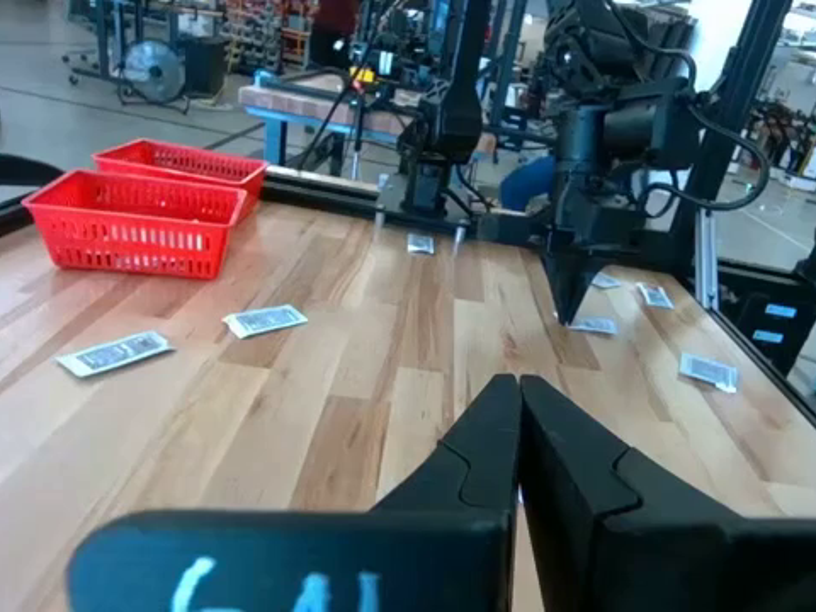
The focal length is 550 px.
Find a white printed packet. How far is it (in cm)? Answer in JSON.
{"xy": [699, 368], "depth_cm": 54.5}
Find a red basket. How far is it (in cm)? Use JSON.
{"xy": [128, 223], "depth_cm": 45.1}
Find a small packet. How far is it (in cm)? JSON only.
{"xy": [109, 356], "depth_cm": 37.1}
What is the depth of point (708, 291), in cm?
71.7
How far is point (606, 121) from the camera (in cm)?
48.3
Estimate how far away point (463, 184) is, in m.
0.770
